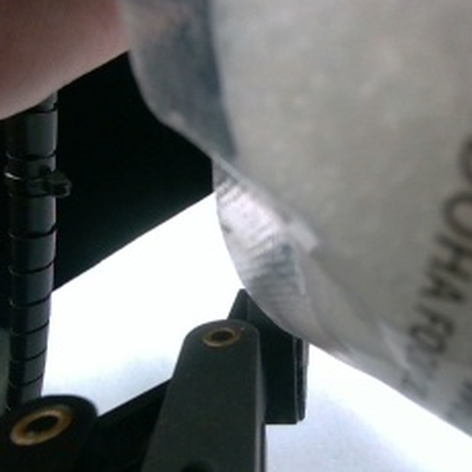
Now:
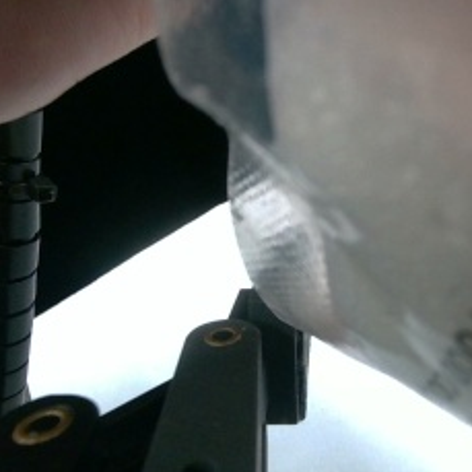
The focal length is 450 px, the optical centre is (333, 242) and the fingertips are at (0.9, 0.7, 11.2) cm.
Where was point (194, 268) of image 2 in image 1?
[195, 254]
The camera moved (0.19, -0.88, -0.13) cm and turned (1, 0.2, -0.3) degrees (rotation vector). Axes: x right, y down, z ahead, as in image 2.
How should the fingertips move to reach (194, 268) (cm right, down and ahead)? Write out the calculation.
Match in image 1: (195, 254)
Lens distortion: small
Corrected for the turn = (195, 254) rotated by (-1, -0.2, 0.3) degrees = (193, 261)
Parallax in y = 261 - 268 = -7 px, too small to triangulate
Estimated depth ≈ 33.4 cm
Right of the camera = (x - centre x) × depth / focal length = (194 - 333) × 33.4 / 450 = -10.3 cm
Down from the camera = (y - centre y) × depth / focal length = (268 - 242) × 33.4 / 450 = 1.9 cm
From the fingertips = (right, down, depth) - fingertips = (-10.3, 1.9, 33.4) - (0.9, 0.7, 11.2) = (-11.2, 1.2, 22.2) cm
Between the fingers? no
